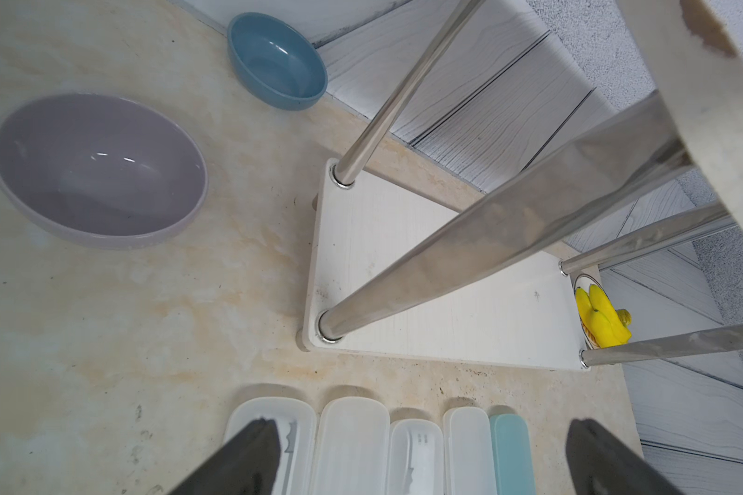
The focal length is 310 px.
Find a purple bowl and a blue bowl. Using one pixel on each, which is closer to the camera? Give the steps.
Purple bowl: pixel (96, 168), depth: about 25.3 cm
Blue bowl: pixel (275, 66), depth: about 41.5 cm
Compare the depths: 25.3 < 41.5
Closer: purple bowl
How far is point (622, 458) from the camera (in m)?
0.072
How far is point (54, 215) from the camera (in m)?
0.230
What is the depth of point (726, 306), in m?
0.700
